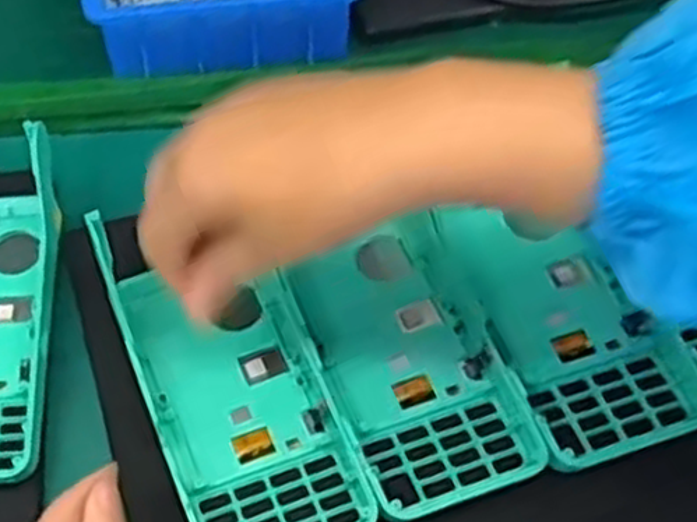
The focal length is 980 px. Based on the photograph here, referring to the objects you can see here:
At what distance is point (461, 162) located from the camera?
344 mm

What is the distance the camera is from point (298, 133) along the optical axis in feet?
1.15

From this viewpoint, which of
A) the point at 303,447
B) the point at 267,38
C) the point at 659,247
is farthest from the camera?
the point at 267,38

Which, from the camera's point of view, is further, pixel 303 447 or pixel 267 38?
pixel 267 38

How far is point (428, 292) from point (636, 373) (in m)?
0.10

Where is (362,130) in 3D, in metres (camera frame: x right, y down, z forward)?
(0.004, -0.046, 0.347)

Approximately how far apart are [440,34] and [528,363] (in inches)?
8.17

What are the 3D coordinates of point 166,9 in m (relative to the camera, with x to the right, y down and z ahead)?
(-0.095, -0.132, 0.502)

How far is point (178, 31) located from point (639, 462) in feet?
1.00

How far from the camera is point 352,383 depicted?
0.45 metres

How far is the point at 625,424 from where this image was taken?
1.458 ft

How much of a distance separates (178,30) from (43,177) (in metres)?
0.12

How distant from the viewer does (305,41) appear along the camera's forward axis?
0.53 m

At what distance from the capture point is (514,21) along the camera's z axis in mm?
562

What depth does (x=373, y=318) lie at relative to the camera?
46.3 centimetres

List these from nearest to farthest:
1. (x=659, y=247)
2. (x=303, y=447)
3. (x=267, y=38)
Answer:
(x=659, y=247)
(x=303, y=447)
(x=267, y=38)

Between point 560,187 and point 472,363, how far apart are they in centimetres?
13.6

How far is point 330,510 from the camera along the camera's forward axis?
41.4 cm

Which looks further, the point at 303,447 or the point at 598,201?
the point at 303,447

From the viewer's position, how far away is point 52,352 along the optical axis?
0.46 meters

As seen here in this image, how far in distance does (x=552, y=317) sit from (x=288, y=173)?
16.8cm

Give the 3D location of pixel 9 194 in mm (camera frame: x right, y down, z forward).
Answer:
(-177, -35, 490)

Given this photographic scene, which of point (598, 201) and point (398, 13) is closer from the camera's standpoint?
point (598, 201)
